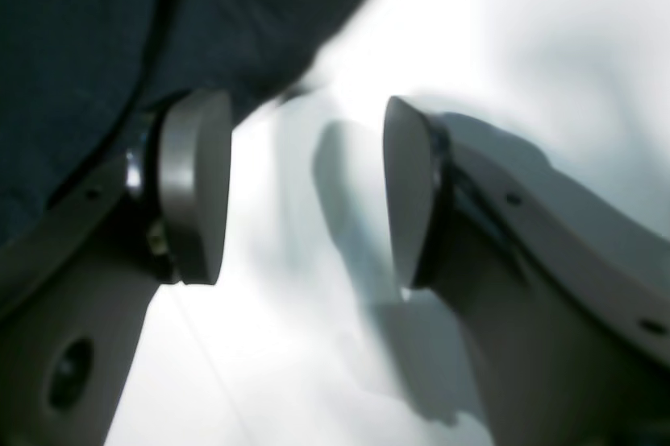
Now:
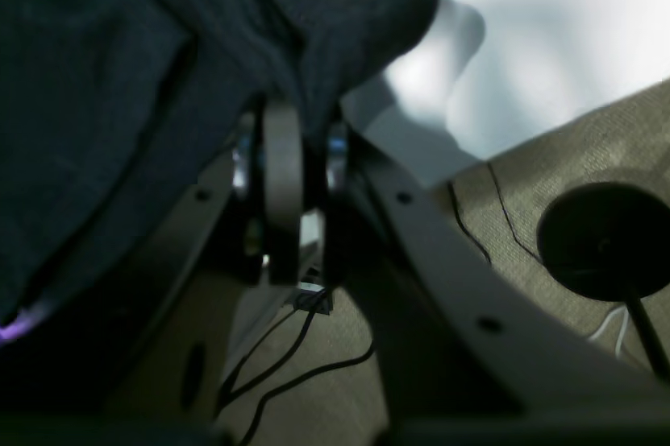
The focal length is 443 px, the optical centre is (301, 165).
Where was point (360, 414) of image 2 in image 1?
out of view
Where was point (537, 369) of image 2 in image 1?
on the gripper
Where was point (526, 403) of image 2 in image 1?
on the gripper
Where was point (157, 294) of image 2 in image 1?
on the gripper
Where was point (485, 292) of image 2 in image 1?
on the gripper
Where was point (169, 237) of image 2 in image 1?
on the gripper
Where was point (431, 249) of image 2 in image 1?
on the gripper
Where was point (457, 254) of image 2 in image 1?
on the gripper
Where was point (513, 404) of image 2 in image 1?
on the gripper
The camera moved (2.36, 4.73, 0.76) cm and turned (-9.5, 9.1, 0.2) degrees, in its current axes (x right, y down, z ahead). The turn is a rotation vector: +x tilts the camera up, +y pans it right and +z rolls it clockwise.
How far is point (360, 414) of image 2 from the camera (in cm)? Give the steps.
Same point in image 1: out of view, so can't triangulate
Depth ≈ 110.7 cm
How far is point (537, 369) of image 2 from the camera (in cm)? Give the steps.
Same point in image 1: it moves with the camera, so can't triangulate
Depth ≈ 5.0 cm
